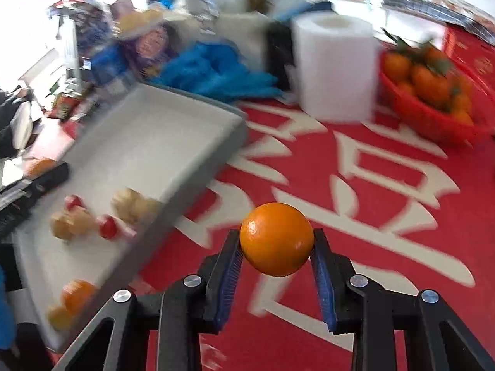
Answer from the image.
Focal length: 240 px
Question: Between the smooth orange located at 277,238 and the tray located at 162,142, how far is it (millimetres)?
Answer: 210 mm.

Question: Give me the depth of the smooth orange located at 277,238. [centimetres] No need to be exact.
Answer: 10 cm.

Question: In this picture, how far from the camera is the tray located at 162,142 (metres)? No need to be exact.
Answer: 0.25 m.

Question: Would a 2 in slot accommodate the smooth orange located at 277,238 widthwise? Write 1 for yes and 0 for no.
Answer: 1

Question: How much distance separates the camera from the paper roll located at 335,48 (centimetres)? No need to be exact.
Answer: 18 cm.

